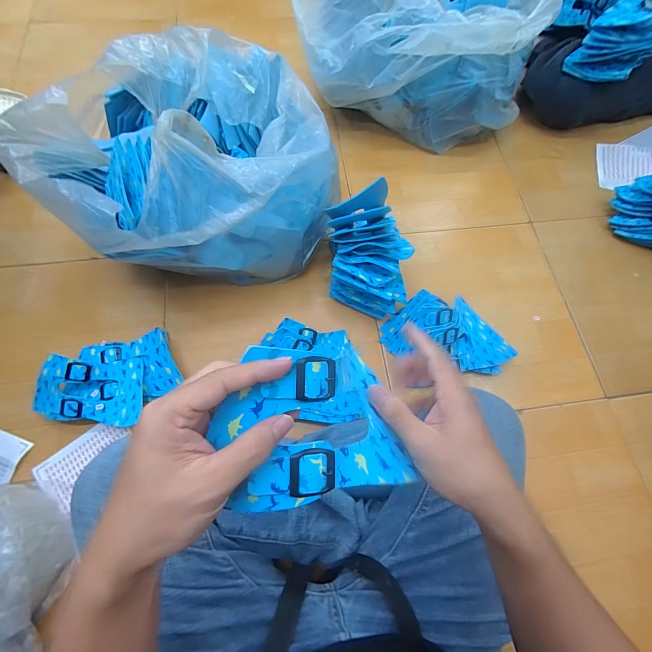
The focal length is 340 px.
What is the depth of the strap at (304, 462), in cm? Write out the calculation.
Endpoints: (205, 435), (396, 435)
Real size ≈ 13.5 cm
Apparent size = 396 - 205 = 191 px
Distance = focal length * real size / apparent size = 340 * 13.5 / 191 = 24.0 cm
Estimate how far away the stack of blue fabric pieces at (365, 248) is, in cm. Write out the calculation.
Endpoints: (379, 177), (383, 318)
Real size ≈ 25.2 cm
Apparent size = sqrt((383 - 379)^2 + (318 - 177)^2) = 141 px
Distance = focal length * real size / apparent size = 340 * 25.2 / 141 = 60.8 cm
